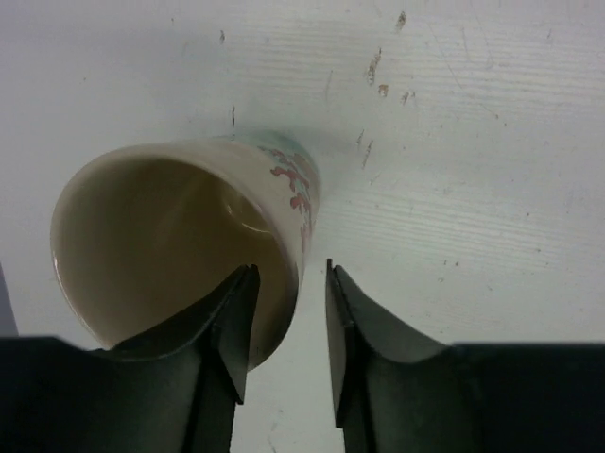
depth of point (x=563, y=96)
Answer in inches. 8.2 in.
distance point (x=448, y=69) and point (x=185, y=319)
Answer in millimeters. 202 mm.
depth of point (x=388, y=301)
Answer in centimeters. 27.8 cm.
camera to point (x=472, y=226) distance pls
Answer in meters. 0.246 m.
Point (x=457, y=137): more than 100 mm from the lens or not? Yes.
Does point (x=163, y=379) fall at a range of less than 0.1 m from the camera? Yes.
